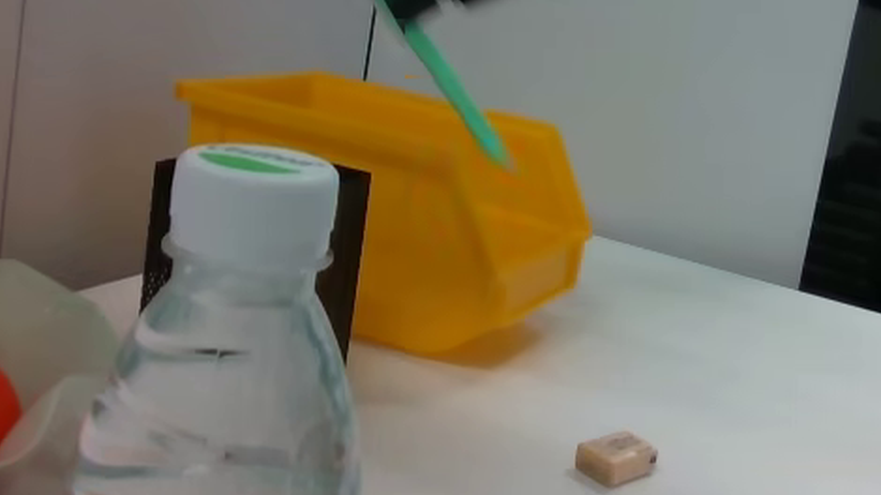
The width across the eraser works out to 2.2 cm.
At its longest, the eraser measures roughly 3.5 cm.
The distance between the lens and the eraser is 49.9 cm.
